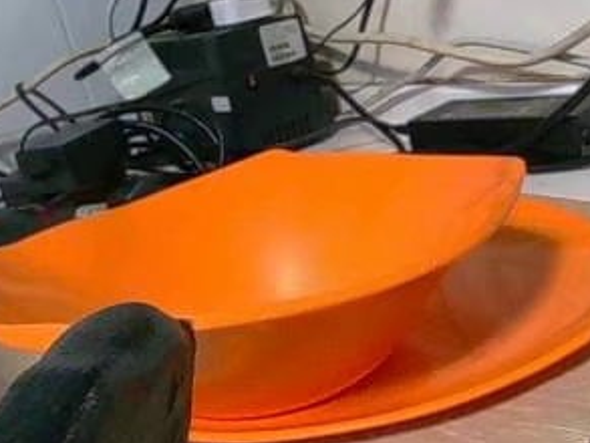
Using depth, how far is the bowl at <244, 274> from the spot at <566, 389>? Round it. Answer in a sentence.
The spot at <566, 389> lies at a distance from the bowl at <244, 274> of about 7 inches.
So how far is the spot at <89, 284> from the spot at <562, 168>? Round it. Answer in a sentence.
In the real scene, the spot at <89, 284> and the spot at <562, 168> are separated by 11 inches, point to point.
The bowl at <244, 274> — depth? Round it. Answer in a sentence.
From where the picture was taken, the bowl at <244, 274> is about 14 inches away.
The spot at <47, 292> closer than 9 inches to the lens?
nope
Between the spot at <131, 129> and the spot at <89, 284>, what's closest to the camera? Answer in a sentence.
Out of the spot at <131, 129> and the spot at <89, 284>, closest to the camera is the spot at <89, 284>.
